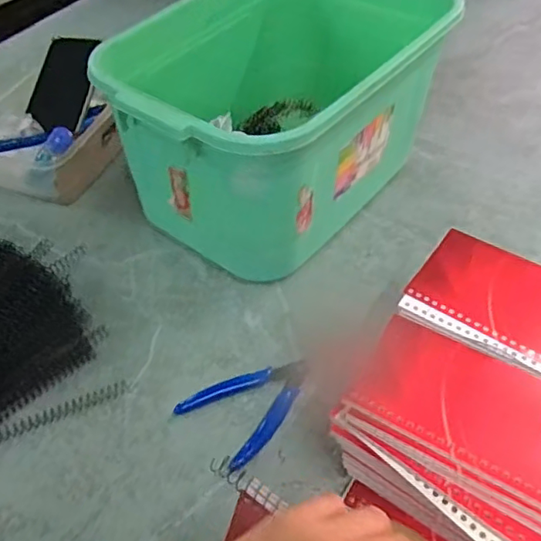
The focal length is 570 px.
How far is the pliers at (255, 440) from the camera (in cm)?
48.0
